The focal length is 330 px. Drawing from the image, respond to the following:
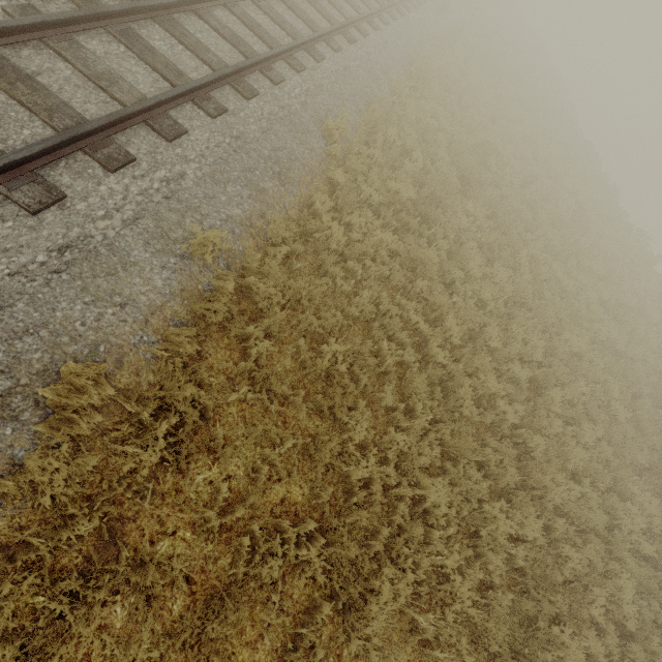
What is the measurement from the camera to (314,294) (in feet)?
18.1

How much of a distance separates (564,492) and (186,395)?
24.3ft

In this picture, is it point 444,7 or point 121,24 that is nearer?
point 121,24

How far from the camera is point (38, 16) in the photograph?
4.32 meters

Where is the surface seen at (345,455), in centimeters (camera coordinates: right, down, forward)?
(22, 181, 480)

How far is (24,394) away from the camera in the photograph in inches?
119

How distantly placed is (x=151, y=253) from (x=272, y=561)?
12.8ft

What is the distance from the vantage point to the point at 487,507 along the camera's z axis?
5.20m

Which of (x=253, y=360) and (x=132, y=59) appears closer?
(x=253, y=360)

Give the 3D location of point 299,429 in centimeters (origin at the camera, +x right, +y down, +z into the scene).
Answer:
(-45, 140, 469)

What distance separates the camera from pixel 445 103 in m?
12.3

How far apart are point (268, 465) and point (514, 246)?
957 centimetres

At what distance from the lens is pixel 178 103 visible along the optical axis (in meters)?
5.13

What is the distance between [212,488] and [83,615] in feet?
4.72

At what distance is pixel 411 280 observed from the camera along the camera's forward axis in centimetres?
757

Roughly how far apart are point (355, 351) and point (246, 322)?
173 cm

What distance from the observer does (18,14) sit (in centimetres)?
438

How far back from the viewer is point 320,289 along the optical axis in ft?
17.6

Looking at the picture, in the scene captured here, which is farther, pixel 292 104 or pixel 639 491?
pixel 639 491

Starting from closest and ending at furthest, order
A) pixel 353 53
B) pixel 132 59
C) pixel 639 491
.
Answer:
pixel 132 59
pixel 639 491
pixel 353 53

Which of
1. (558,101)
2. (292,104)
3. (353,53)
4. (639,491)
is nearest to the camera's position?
(292,104)

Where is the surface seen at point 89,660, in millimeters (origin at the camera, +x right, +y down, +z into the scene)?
(-2136, 2914, 2928)
